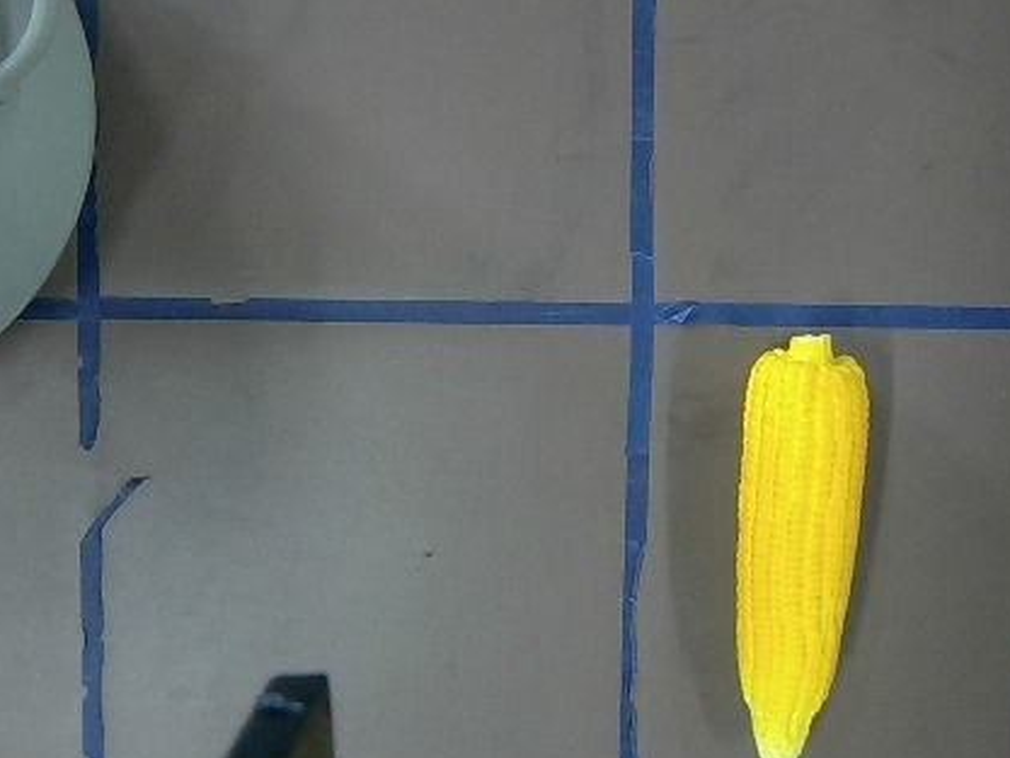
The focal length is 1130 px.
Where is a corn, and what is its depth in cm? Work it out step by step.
Pixel: (807, 395)
Endpoints: (738, 550), (856, 558)
Size in the image = sqrt((856 - 738)**2 + (558 - 550)**2) = 118 px
Real size ~ 4.8 cm
Distance from the camera = focal length * real size / size in the image = 1130 * 4.8 / 118 = 46.0 cm
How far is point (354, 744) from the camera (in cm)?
50.8
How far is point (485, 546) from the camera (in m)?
0.501
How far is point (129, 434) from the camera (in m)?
0.500
